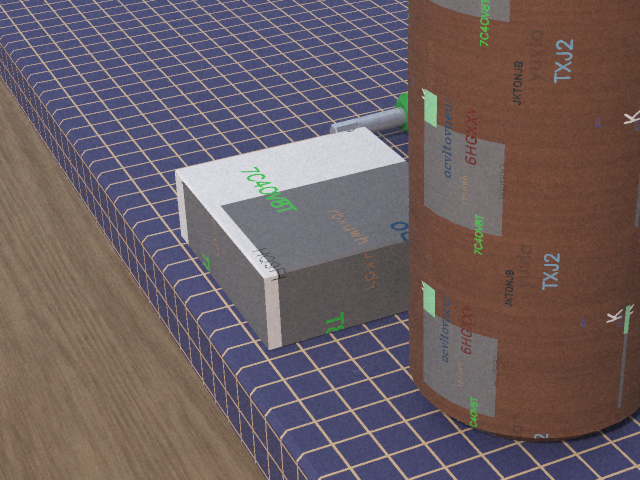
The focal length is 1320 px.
### Depth estimate for the box at pixel (303, 233), please. A rough figure will do. Answer in a sentence.
It's 0.42 meters away.

### In this image, is the point at (577, 164) over 0.8 meters away from the camera? Write 1 for yes and 0 for no.
0

### From the camera's point of view, is the point at (519, 226) more than 0.7 meters away? Write 1 for yes and 0 for no.
0

### Less than 0.2 meters from the camera: is that where the point at (515, 415) is? Write 1 for yes and 0 for no.
0

### From where this photo was taken, how far away is the point at (344, 207)? A rough figure will do. Tell me briefly.
0.43 meters from the camera.

### How far is the point at (519, 226) from the box at pixel (303, 233)? A rough figure will do. Answer in a sentence.
It's about 0.11 meters.

### What depth does the camera see the point at (219, 214) at? A rough figure will do. Answer in a sentence.
Its depth is about 0.43 meters.

